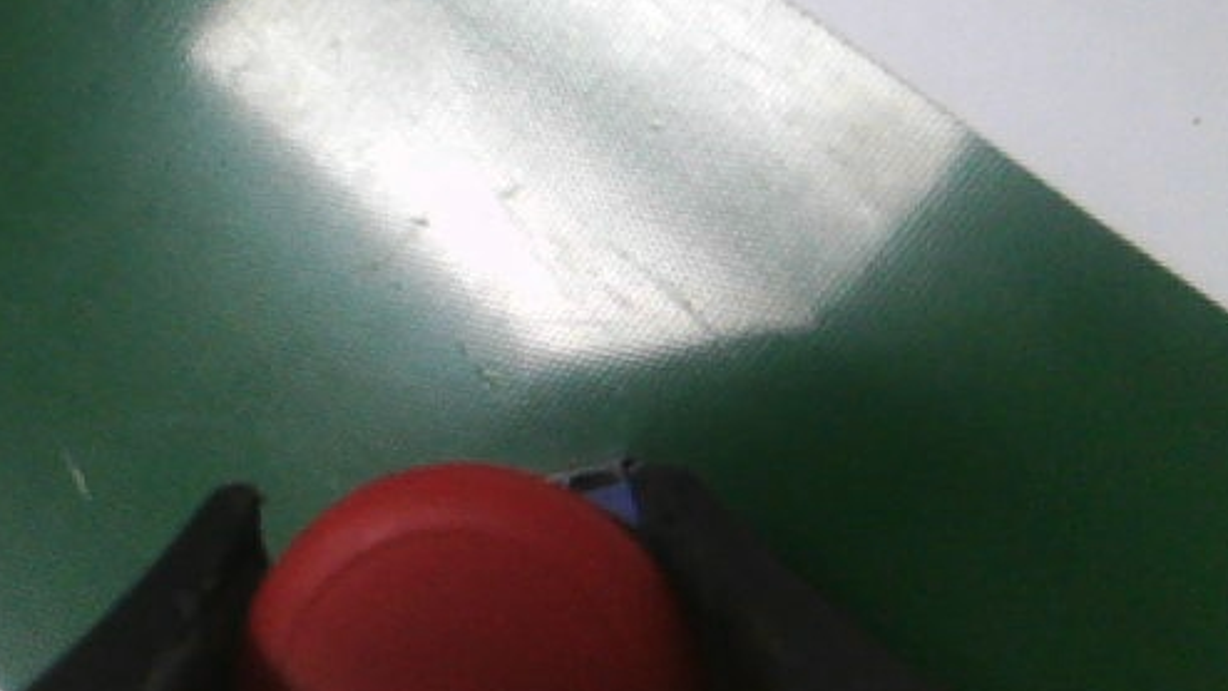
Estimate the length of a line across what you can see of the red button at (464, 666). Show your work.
True span ≈ 3.4 cm
Opposite edges: (244, 666), (694, 666)
Apparent span = 694 - 244 = 450 px
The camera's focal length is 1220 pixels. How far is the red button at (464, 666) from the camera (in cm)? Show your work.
Depth = focal length * true span / apparent span = 1220 * 3.4 / 450 = 9.2 cm
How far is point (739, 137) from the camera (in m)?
0.171
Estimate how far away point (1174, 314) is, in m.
0.158
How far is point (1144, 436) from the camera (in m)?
0.157
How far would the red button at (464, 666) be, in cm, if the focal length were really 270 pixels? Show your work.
Depth = focal length * true span / apparent span = 270 * 3.4 / 450 = 2.0 cm
